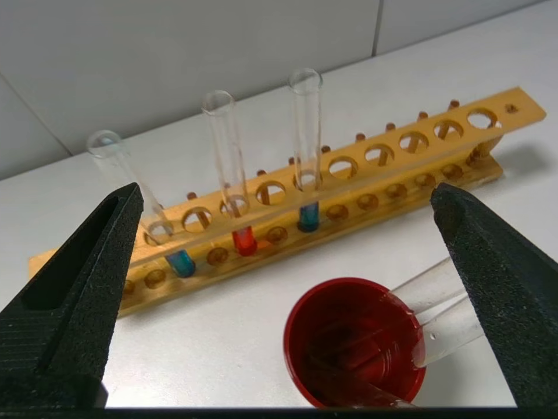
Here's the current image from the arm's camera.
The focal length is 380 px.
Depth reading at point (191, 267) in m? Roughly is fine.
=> 0.33 m.
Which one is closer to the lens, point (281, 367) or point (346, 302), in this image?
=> Point (346, 302).
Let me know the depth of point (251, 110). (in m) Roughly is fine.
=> 0.46 m.
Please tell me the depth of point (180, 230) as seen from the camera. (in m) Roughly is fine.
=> 0.28 m.
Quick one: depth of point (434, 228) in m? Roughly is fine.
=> 0.36 m.
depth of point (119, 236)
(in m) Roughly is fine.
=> 0.10 m.
